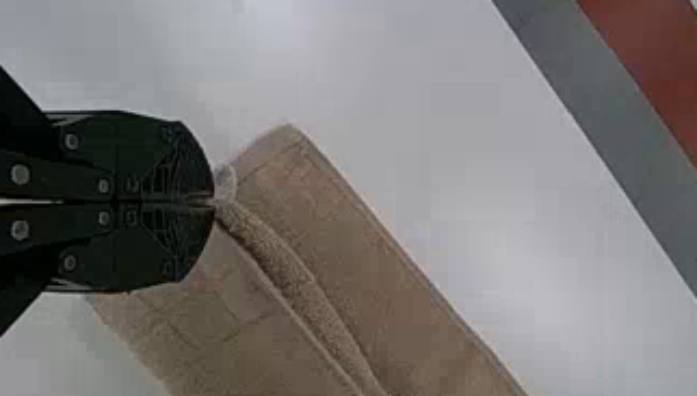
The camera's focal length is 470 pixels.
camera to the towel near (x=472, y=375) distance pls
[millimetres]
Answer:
366mm.
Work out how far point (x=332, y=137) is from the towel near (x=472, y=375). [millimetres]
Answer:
The distance is about 219mm.
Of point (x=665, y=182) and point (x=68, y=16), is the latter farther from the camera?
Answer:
No.
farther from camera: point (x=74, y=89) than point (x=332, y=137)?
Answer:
No.
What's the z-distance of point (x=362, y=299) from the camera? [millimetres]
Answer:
Its depth is about 348mm.
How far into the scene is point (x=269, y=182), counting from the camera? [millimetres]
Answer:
Around 342mm.
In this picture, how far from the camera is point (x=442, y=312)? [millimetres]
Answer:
Around 367mm.
